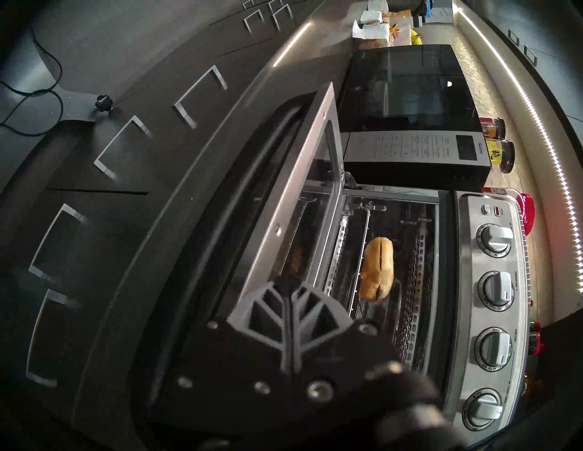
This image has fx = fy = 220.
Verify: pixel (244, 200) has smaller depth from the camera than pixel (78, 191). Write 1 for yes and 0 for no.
1
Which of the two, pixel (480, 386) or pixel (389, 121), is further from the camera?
My answer is pixel (389, 121).
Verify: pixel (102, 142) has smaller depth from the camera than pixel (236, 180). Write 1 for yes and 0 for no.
0
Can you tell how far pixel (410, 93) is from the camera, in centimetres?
Maybe 44.6 centimetres.
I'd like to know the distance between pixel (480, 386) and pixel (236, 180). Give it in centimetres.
Approximately 32.9 centimetres.
